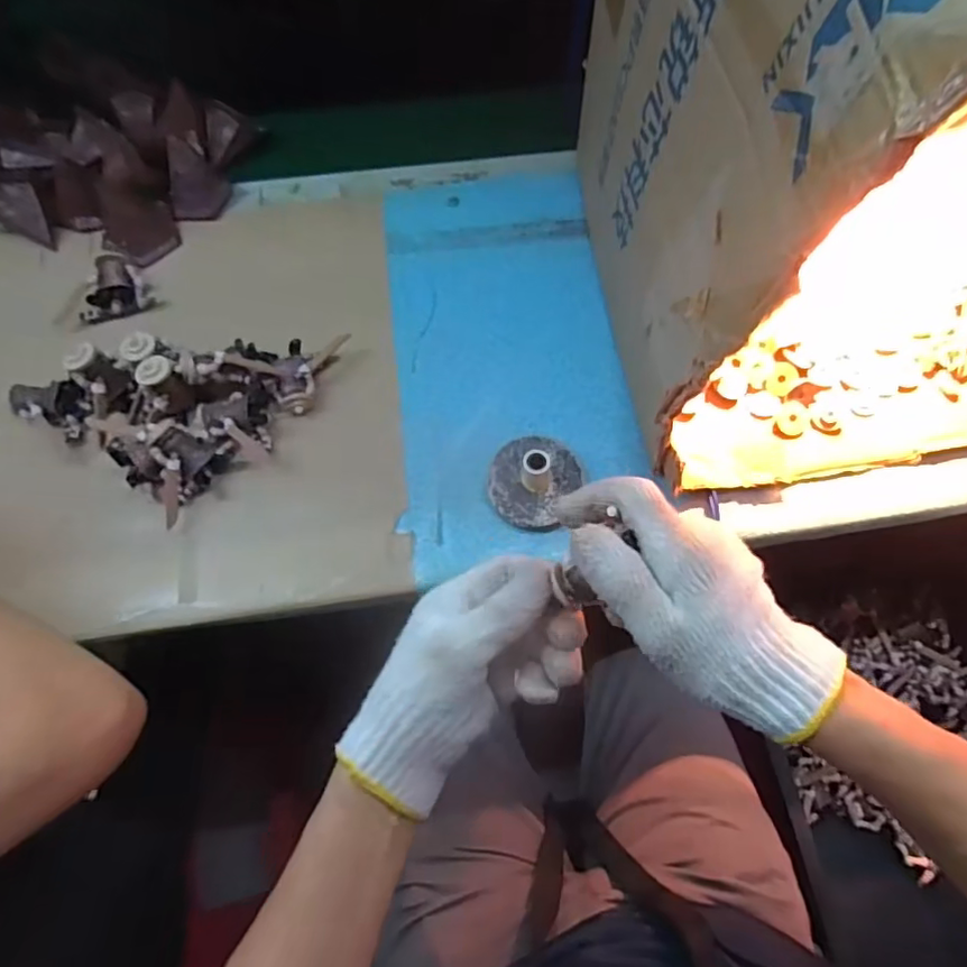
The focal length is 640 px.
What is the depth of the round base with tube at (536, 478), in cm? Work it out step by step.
Endpoints: (486, 482), (585, 482)
Real size ≈ 7.9 cm
Size in the image = 585 − 486 = 99 px
Depth = focal length × real size / size in the image = 640 × 7.9 / 99 = 51.1 cm
